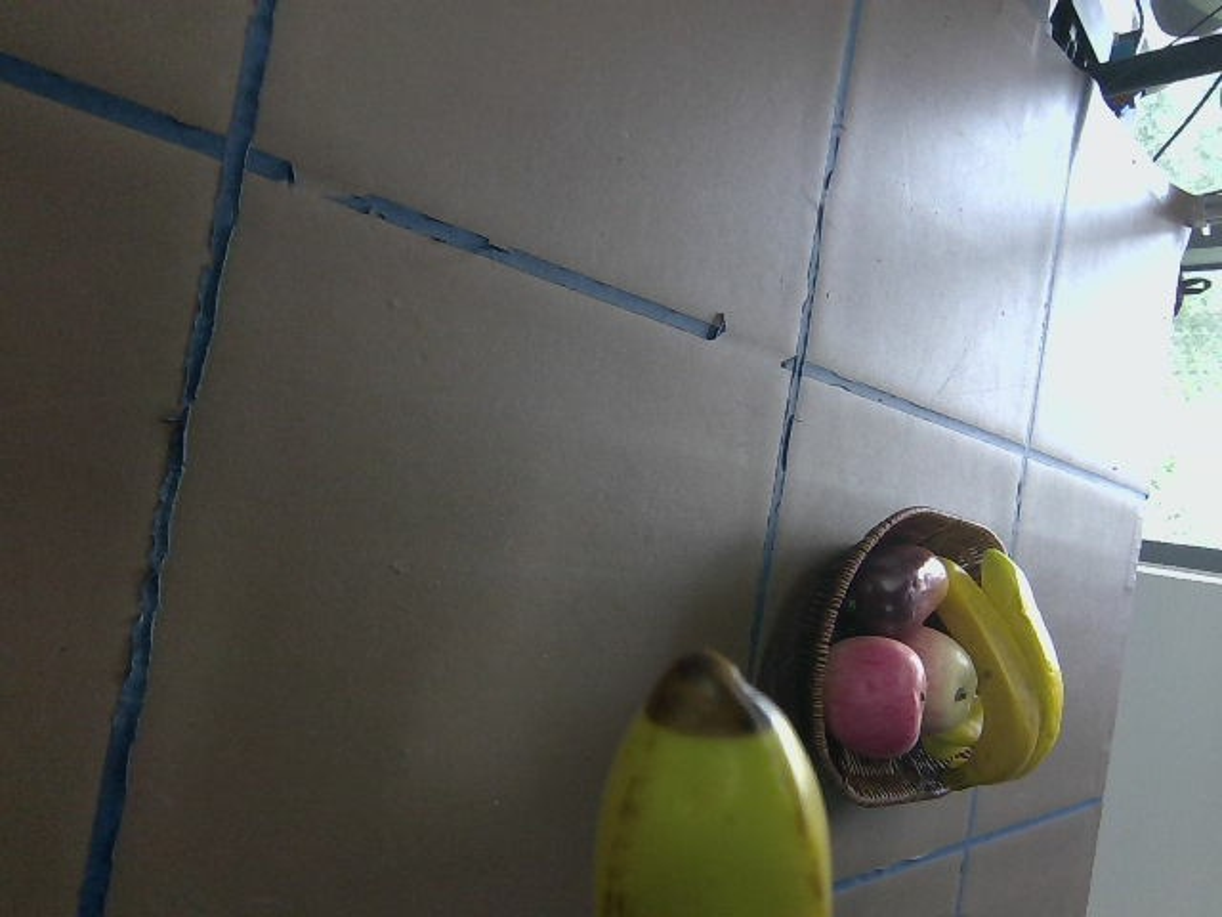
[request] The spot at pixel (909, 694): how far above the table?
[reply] Its height is 8.6 centimeters.
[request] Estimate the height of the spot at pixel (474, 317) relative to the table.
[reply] It's 0.0 centimeters up.
